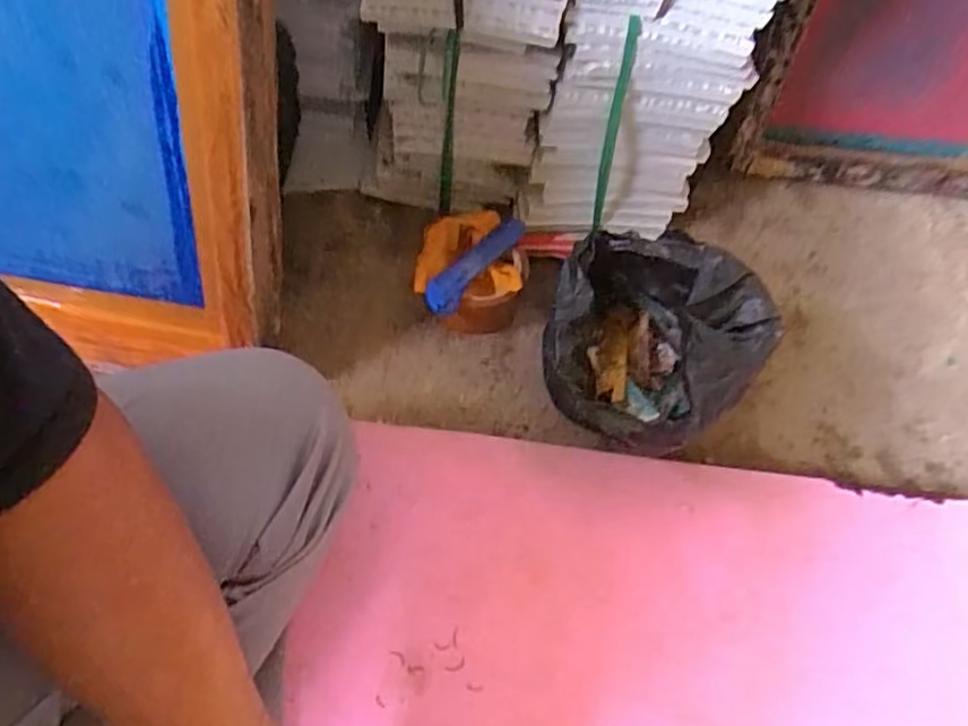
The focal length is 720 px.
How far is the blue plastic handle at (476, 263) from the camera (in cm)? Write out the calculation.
Opposite edges: (518, 219), (428, 310)
Actual size ≈ 11.7 cm
Size in pixels = √((518 − 428)² + (310 − 219)²) = 128 px
Depth = focal length × actual size ÷ size in pixels = 720 × 11.7 ÷ 128 = 65.8 cm
